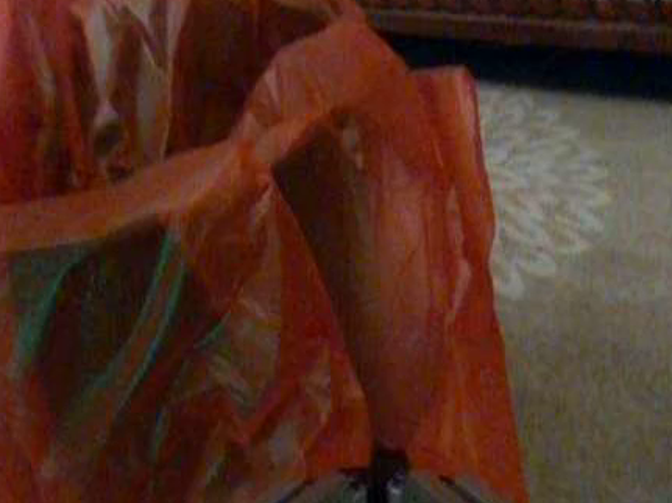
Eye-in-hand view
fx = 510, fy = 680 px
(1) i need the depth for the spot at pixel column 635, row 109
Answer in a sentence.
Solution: The spot at pixel column 635, row 109 has a depth from the camera of 74.9cm.
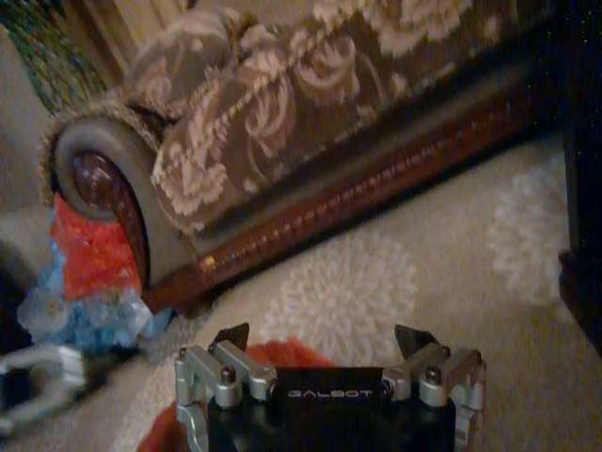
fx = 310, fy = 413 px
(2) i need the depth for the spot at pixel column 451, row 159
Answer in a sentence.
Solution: The spot at pixel column 451, row 159 has a depth from the camera of 78.1cm.
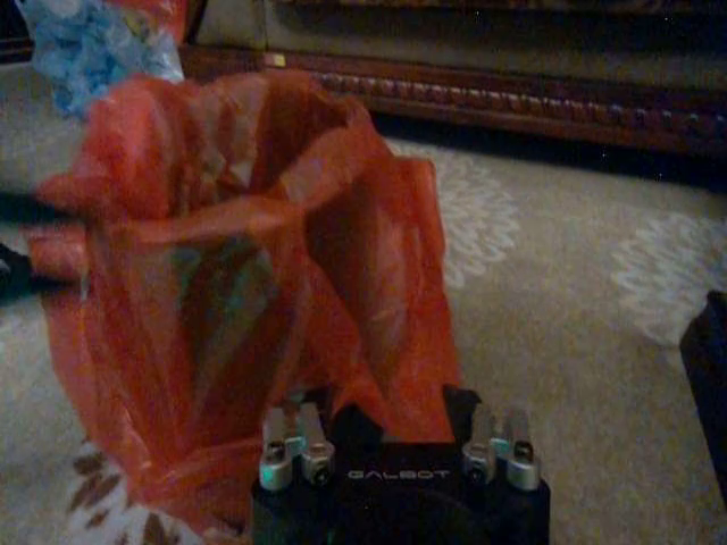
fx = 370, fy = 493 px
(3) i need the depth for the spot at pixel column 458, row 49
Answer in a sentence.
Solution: The spot at pixel column 458, row 49 has a depth from the camera of 75.7cm.
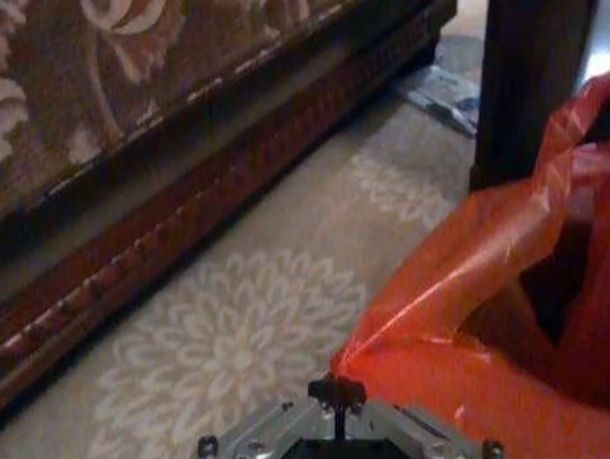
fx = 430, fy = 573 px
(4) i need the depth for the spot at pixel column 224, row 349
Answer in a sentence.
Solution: The spot at pixel column 224, row 349 has a depth from the camera of 66.5cm.
